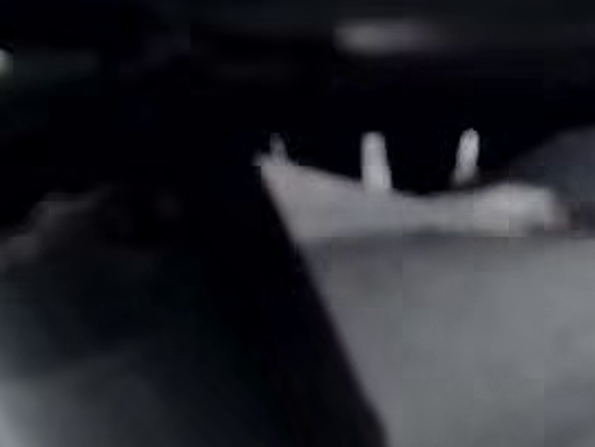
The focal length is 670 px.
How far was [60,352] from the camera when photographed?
0.064m

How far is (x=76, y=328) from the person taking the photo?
0.063 m

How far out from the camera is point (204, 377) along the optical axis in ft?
0.217

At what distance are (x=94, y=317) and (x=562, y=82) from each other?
50mm

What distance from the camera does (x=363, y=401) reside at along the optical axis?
80 millimetres

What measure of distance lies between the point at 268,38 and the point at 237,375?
3.2cm

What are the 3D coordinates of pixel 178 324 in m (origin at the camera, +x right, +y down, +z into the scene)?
(-0.011, 0.010, 0.064)

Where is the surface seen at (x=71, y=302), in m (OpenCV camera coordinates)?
(-0.019, 0.007, 0.061)

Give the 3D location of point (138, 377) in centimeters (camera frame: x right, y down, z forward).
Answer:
(-1.5, 1.5, 6.5)

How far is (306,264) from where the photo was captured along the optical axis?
76 mm

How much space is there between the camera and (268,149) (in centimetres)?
8.4

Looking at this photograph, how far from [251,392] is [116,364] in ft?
0.044

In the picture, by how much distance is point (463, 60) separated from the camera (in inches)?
2.40

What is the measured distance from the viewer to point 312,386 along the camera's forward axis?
7.3cm

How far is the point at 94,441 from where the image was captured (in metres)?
0.067
